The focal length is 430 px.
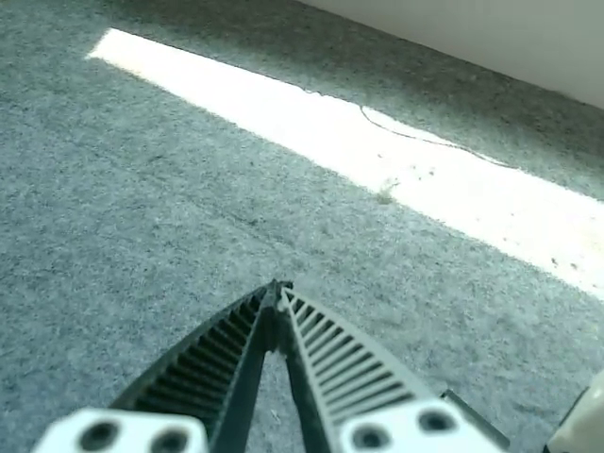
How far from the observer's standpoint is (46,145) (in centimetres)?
29.9

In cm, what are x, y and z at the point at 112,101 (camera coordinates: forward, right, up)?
(33.5, -14.8, 9.7)

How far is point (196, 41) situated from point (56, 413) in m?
0.328

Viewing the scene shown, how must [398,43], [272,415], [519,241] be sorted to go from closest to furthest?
[272,415] < [519,241] < [398,43]

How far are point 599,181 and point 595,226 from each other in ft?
0.177

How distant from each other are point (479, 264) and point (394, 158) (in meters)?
0.104

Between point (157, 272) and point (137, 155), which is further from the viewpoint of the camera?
point (137, 155)

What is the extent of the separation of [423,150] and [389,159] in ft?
0.107

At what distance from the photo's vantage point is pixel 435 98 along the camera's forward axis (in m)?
0.384

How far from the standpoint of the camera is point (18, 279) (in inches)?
9.27

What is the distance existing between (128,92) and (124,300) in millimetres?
188

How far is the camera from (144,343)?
221 millimetres

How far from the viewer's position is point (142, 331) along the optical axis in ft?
0.739

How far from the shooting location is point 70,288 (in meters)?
0.236

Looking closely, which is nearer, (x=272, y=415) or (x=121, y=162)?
(x=272, y=415)

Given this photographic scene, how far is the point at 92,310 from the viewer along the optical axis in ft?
0.753

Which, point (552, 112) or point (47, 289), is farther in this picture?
point (552, 112)

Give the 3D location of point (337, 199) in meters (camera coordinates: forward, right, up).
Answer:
(0.296, 0.025, 0.018)

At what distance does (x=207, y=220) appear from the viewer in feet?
0.900

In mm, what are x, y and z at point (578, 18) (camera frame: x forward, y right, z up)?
(366, 239, 179)

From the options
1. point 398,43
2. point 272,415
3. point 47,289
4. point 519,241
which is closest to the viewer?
point 272,415

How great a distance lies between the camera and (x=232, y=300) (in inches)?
9.49

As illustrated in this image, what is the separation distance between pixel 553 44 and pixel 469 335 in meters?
0.302
